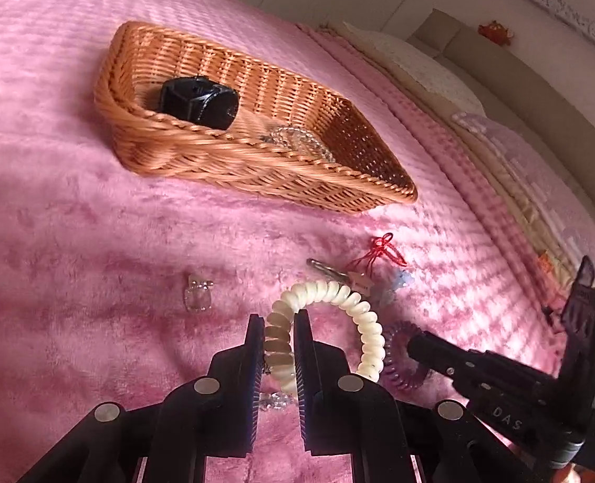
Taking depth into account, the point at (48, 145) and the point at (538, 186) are 107.6 cm apart.
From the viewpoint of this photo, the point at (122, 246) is 15.9 cm away.
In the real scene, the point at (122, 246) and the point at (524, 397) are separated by 26.1 cm, point to point.
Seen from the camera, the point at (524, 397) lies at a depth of 15.1 cm.
